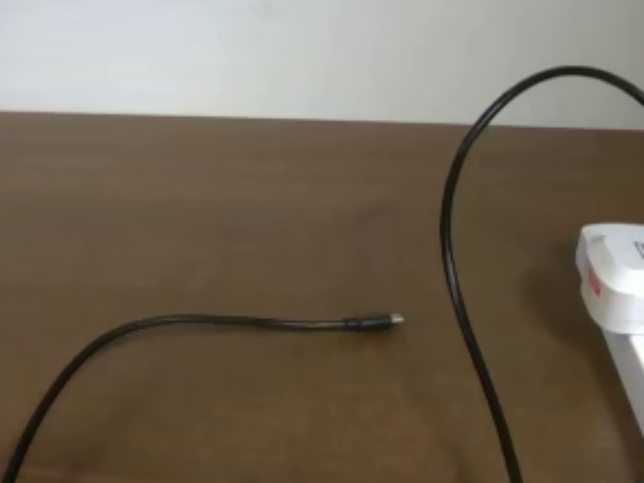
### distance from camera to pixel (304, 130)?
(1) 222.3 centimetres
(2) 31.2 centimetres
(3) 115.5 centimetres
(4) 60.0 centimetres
(4)

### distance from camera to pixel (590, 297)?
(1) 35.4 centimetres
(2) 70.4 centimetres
(1)

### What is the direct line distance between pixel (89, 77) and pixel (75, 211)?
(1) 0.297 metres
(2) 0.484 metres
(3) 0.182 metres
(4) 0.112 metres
(3)

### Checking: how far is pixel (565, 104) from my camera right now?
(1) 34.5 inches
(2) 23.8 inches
(2)

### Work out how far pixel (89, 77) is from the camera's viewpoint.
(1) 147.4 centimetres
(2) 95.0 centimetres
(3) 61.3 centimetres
(3)

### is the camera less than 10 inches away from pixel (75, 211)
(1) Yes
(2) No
(2)

